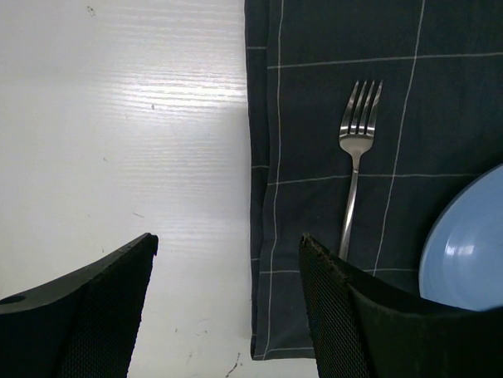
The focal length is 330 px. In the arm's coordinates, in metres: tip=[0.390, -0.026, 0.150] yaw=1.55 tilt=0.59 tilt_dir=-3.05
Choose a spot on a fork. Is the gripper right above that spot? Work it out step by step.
Fork: at (356, 135)
Going straight down, the gripper lands at: (243, 175)
Gap right in the image ≈ 0.089 m
Gap up in the image ≈ 0.036 m
Image right, in the arm's axes = (cos(yaw), sin(yaw)) = (cos(1.55), sin(1.55)) = (0.021, 1.000)
Image up, in the arm's axes = (-sin(yaw), cos(yaw)) = (-1.000, 0.021)
Move = gap right · image right + gap up · image up = 0.089 · (0.021, 1.000) + 0.036 · (-1.000, 0.021) = (-0.034, 0.090) m
Goal = tip + move = (0.390, -0.026) + (-0.034, 0.090) = (0.356, 0.064) m
Length of the move = √((-0.034)² + 0.090²) = 0.096 m
Lined up (within 0.02 m)? 0.096 ≥ 0.02, so no
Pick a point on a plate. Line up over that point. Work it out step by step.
Plate: at (461, 266)
Going straight down, the gripper lands at: (243, 175)
Gap right in the image ≈ 0.193 m
Gap up in the image ≈ -0.076 m
Image right, in the arm's axes = (cos(yaw), sin(yaw)) = (cos(1.55), sin(1.55)) = (0.021, 1.000)
Image up, in the arm's axes = (-sin(yaw), cos(yaw)) = (-1.000, 0.021)
Move = gap right · image right + gap up · image up = 0.193 · (0.021, 1.000) + (-0.076) · (-1.000, 0.021) = (0.080, 0.191) m
Goal = tip + move = (0.390, -0.026) + (0.080, 0.191) = (0.470, 0.165) m
Length of the move = √(0.080² + 0.191²) = 0.207 m
Lined up before the move (within 0.02 m)? 0.207 ≥ 0.02, so no
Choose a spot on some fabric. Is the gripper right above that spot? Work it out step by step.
Fabric: at (433, 51)
Going straight down, the gripper lands at: (243, 175)
Gap right in the image ≈ 0.136 m
Gap up in the image ≈ 0.096 m
Image right, in the arm's axes = (cos(yaw), sin(yaw)) = (cos(1.55), sin(1.55)) = (0.021, 1.000)
Image up, in the arm's axes = (-sin(yaw), cos(yaw)) = (-1.000, 0.021)
Move = gap right · image right + gap up · image up = 0.136 · (0.021, 1.000) + 0.096 · (-1.000, 0.021) = (-0.093, 0.138) m
Goal = tip + move = (0.390, -0.026) + (-0.093, 0.138) = (0.297, 0.112) m
Length of the move = √((-0.093)² + 0.138²) = 0.166 m
Lined up (within 0.02 m)? 0.166 ≥ 0.02, so no
